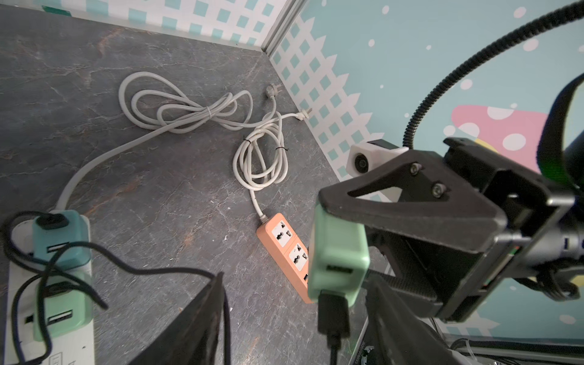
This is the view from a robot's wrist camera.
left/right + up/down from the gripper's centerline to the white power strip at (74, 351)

Shift it 0.188 m to the left and 0.115 m down.

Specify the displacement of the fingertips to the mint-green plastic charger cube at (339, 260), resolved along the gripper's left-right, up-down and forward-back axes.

It needs 0.022 m to the right, 0.008 m up and 0.010 m forward.

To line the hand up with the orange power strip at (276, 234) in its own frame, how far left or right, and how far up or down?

The sideways and vertical offset from the gripper's axis to the orange power strip at (276, 234) is 0.030 m to the left and 0.154 m down.

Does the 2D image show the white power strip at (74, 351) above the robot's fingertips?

No.

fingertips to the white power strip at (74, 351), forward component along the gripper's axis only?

Approx. 0.030 m.

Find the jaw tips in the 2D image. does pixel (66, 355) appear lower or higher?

Pixel (66, 355) is lower in the 2D image.

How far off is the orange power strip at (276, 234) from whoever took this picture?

0.353 m or so.

